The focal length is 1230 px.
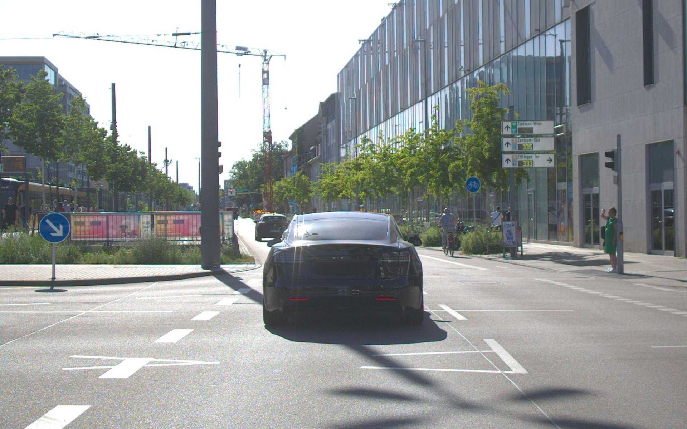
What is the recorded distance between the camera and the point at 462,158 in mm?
57159

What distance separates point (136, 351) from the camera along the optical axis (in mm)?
12673

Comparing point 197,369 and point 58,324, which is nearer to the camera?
point 197,369

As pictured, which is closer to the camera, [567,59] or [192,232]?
[192,232]

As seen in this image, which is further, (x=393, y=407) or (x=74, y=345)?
(x=74, y=345)

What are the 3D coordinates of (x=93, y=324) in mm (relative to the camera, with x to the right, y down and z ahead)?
(-3185, 1454, 15762)

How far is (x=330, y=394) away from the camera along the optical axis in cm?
965

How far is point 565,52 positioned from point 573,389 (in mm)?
42515

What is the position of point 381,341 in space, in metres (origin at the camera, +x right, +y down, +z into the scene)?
(0.45, 1.45, 13.53)

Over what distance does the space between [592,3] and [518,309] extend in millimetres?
30327

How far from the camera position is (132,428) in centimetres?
821

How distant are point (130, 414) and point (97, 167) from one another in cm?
5801

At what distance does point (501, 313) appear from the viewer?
695 inches

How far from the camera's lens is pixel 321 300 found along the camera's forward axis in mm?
13977

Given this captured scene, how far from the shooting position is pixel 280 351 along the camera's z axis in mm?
12558

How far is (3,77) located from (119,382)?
2763 cm

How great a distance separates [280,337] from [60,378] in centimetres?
375

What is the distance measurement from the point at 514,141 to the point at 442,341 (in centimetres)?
2919

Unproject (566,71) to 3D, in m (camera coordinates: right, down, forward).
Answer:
(9.37, -5.73, 51.03)

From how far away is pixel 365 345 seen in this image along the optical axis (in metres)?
13.1

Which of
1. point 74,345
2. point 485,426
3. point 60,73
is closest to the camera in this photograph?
point 485,426

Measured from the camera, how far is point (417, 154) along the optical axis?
66.9m

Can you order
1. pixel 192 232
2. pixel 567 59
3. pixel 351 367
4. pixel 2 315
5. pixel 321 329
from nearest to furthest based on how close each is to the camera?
1. pixel 351 367
2. pixel 321 329
3. pixel 2 315
4. pixel 192 232
5. pixel 567 59
